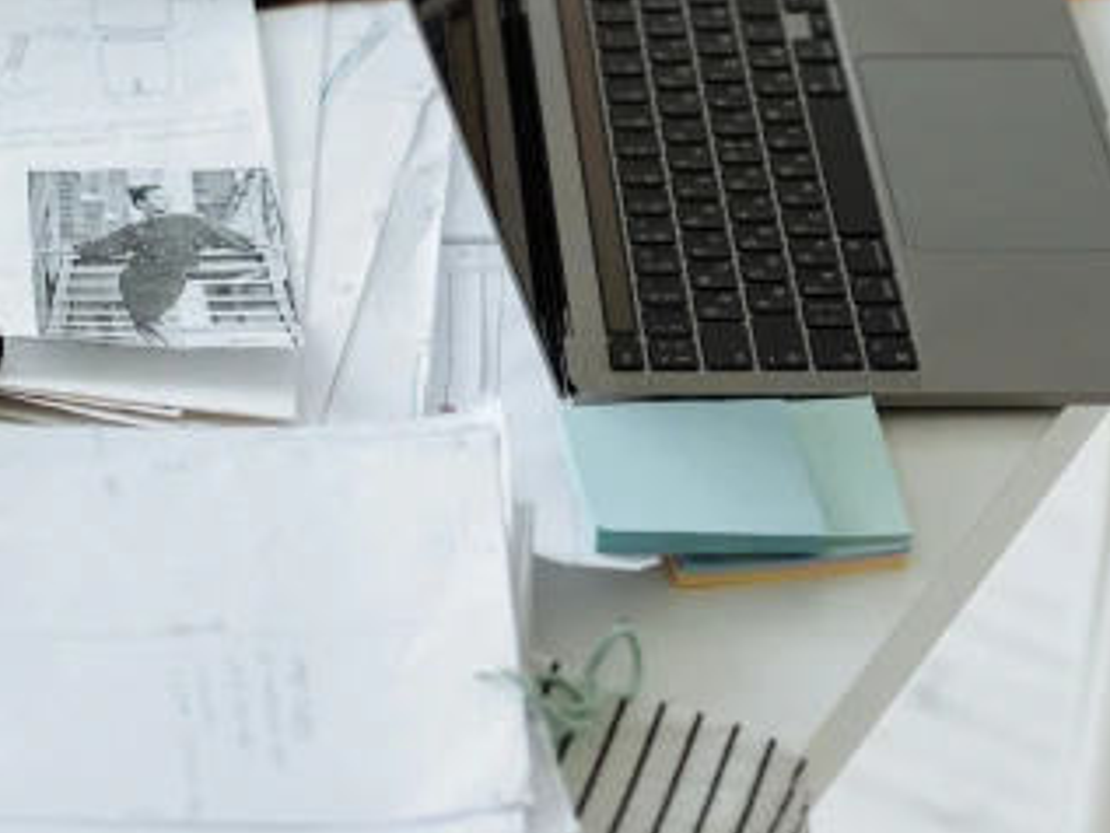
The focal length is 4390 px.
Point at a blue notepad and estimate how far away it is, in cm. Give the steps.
Location: (695, 477)
Endpoints: (569, 456), (817, 502)
Size in the image = sqrt((817 - 569)^2 + (502 - 456)^2) = 252 px
Real size: about 9.2 cm
Distance from the camera = focal length * real size / size in the image = 4390 * 9.2 / 252 = 160.3 cm
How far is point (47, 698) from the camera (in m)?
1.46
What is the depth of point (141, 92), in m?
1.81
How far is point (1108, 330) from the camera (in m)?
1.70
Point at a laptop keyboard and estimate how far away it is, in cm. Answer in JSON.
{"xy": [740, 173], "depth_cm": 175.9}
